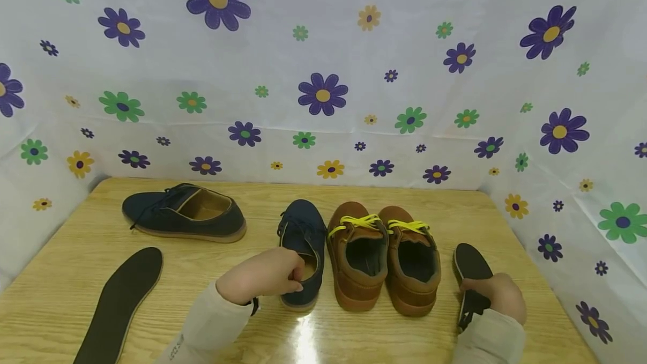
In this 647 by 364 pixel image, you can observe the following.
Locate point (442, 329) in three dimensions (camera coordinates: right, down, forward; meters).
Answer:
(0.208, 0.286, 0.469)

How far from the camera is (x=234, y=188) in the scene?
0.698 m

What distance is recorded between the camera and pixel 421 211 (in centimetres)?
68.3

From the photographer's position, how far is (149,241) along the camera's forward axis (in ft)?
1.840

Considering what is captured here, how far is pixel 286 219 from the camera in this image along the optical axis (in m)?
0.535

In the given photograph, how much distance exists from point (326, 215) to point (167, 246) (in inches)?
12.92

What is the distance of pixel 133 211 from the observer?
56.2 centimetres

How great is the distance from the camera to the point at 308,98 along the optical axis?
550 millimetres

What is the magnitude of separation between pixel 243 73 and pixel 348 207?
0.365 meters

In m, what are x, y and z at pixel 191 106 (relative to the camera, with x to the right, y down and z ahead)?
(-0.263, -0.168, 0.558)

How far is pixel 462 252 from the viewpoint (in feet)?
1.933

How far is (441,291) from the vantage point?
52.7cm

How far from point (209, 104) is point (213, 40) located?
134mm

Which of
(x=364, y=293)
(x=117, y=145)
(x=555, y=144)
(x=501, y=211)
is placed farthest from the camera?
(x=501, y=211)

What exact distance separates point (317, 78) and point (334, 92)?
1.75 inches

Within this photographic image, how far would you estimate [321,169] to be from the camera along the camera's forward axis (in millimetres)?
689

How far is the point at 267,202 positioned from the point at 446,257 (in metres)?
0.426

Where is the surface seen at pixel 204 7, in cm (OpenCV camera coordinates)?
(-18.7, -30.5, 43.9)

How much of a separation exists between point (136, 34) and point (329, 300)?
1.952 ft

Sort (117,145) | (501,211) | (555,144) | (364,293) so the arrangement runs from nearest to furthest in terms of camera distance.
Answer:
(364,293) < (555,144) < (117,145) < (501,211)

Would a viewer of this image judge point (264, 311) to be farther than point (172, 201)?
No

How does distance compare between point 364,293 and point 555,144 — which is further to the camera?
point 555,144
